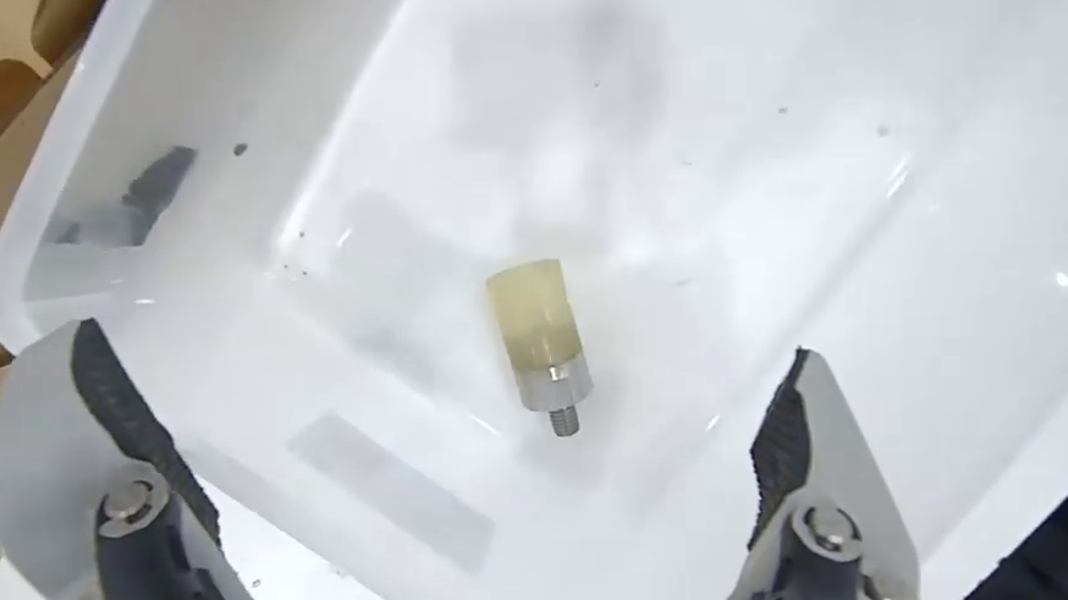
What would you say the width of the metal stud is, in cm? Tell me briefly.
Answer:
roughly 2.4 centimetres
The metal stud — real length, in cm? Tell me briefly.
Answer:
6.1 centimetres.
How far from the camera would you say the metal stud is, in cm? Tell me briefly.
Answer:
Roughly 18.4 centimetres.
